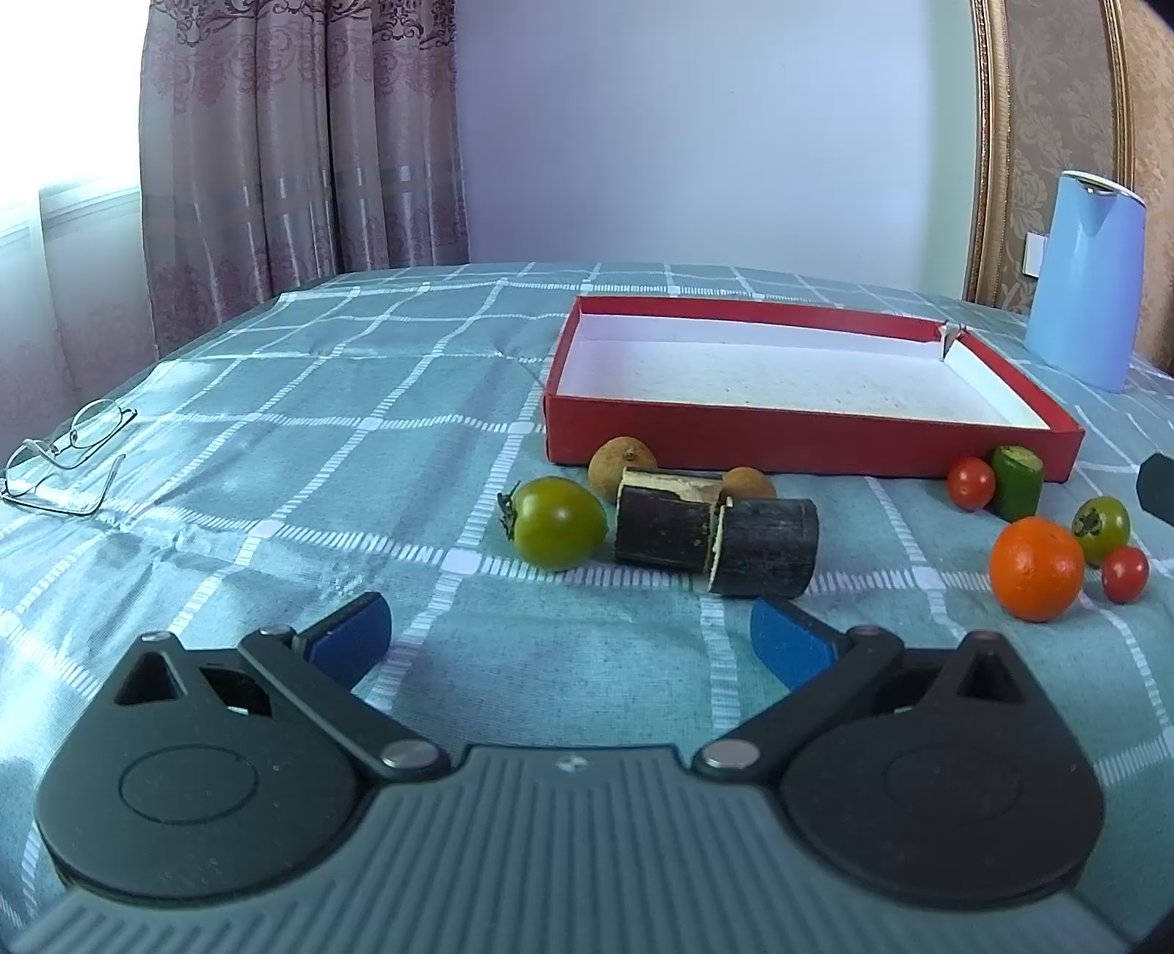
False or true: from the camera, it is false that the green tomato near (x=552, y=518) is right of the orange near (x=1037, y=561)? true
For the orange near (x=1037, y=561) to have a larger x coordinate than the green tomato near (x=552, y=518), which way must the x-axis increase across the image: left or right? right
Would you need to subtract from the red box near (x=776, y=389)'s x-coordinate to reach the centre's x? yes
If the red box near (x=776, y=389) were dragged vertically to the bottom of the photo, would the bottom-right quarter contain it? yes
